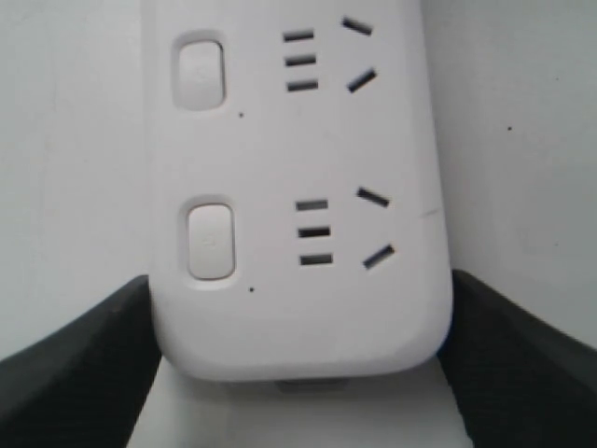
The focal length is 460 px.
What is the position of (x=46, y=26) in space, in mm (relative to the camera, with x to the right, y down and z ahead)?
(-83, -58, 154)

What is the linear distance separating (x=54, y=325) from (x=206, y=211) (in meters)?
0.073

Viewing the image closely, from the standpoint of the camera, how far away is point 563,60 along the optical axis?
132 mm

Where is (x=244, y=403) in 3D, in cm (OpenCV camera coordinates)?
(-1.5, 5.7, 13.1)

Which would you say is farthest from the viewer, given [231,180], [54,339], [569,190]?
[569,190]

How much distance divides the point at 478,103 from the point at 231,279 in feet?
0.285

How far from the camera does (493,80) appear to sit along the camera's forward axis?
0.438 feet

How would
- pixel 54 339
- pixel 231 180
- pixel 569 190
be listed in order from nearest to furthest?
pixel 54 339
pixel 231 180
pixel 569 190

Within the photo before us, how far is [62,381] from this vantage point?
74 mm

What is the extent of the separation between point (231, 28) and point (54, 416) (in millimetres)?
87

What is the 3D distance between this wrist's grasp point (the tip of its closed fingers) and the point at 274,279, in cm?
2.5

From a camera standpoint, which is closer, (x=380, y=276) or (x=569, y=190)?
(x=380, y=276)

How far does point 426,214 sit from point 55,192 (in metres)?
0.114

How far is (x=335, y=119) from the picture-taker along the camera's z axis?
10.5 centimetres

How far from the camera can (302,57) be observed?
10.8 cm

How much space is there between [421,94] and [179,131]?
57 millimetres

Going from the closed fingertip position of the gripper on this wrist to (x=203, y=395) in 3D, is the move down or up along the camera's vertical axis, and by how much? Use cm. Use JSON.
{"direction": "down", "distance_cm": 2.3}

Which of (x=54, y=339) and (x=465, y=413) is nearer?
(x=54, y=339)

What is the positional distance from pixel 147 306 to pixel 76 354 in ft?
0.107

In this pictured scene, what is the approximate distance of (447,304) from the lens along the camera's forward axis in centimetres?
9.9

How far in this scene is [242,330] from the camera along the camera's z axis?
0.329ft

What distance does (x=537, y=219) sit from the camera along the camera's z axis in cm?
12.8

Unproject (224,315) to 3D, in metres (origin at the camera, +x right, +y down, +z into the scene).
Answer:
(-0.016, 0.025, 0.101)

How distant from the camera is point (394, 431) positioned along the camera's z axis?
0.126 metres

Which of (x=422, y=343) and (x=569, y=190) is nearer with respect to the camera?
(x=422, y=343)

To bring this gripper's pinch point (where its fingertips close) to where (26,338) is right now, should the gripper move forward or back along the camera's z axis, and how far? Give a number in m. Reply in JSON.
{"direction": "forward", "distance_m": 0.022}

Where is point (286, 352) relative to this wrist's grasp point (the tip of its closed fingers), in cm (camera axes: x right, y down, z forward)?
(-0.4, 0.0, -2.1)
